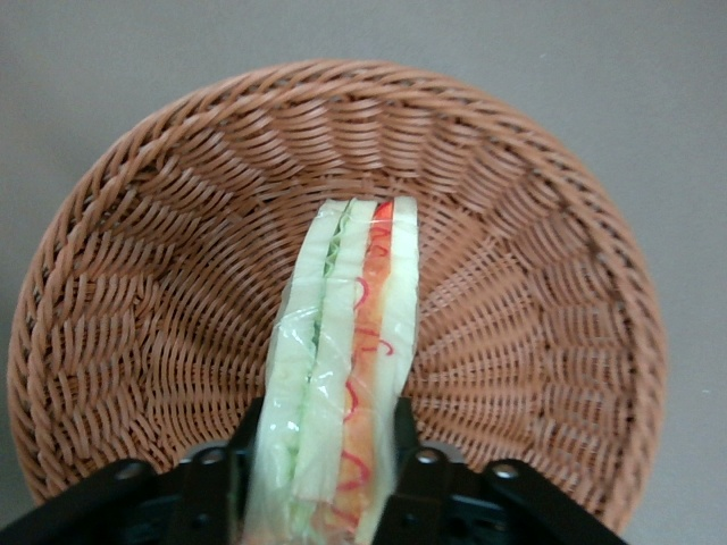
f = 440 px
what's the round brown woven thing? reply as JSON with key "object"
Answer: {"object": "wicker basket"}
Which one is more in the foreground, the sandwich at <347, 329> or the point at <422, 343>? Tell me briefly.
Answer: The sandwich at <347, 329> is closer to the camera.
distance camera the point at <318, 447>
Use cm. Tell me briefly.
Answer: About 13.3 cm from the camera.
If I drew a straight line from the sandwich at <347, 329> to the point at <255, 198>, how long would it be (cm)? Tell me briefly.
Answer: It comes to 10.7 cm.
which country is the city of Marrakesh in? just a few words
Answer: Morocco
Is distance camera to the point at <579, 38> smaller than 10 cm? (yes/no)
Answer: No
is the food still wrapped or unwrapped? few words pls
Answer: still wrapped in clear plastic
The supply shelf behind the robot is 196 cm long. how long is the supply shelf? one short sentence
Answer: The supply shelf is 196 cm long.
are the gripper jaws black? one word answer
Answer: Yes
